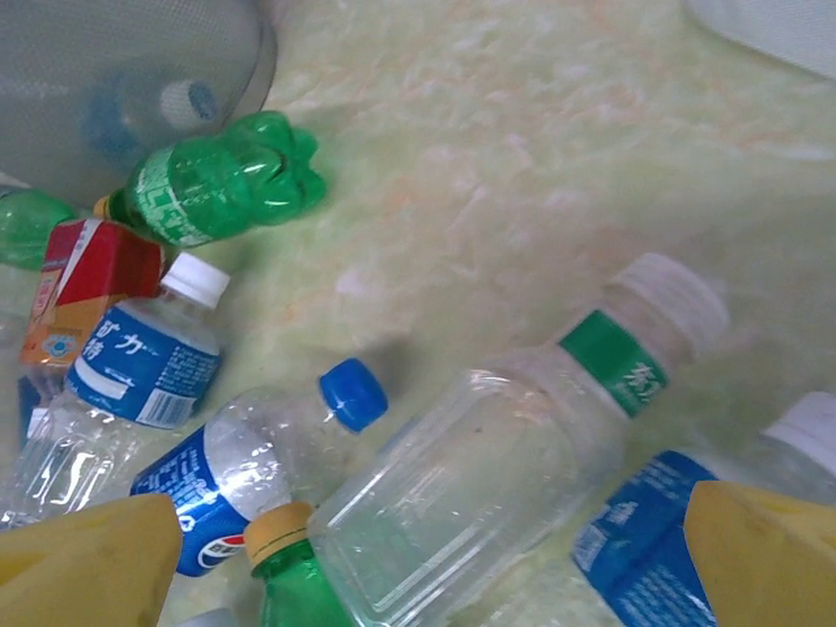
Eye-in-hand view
[request] Seen from the wrist camera, if the Pocari Sweat bottle seen at <146, 365> were carried over to a box held by the gripper, which way would the Pocari Sweat bottle seen at <146, 365> move, left or right?
[reply] Right
[request] To group a napkin with the Pocari Sweat bottle seen at <146, 365>, which side of the photo, left or right, should it be placed on?
[reply] Left
